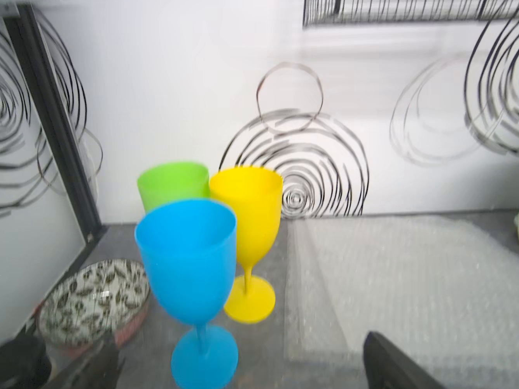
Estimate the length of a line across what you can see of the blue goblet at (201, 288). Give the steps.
Real size ≈ 18.4 cm
Edge pixels: (178, 201), (227, 383)
Apparent size = √((227 − 178)² + (383 − 201)²) = 188 px
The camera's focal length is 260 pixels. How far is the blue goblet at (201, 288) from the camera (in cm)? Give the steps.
Depth = focal length × real size / apparent size = 260 × 18.4 / 188 = 25.4 cm
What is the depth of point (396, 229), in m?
0.476
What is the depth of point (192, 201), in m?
0.251
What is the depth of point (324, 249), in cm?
43.3
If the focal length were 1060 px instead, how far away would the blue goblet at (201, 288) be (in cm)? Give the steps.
Depth = focal length × real size / apparent size = 1060 × 18.4 / 188 = 103.7 cm
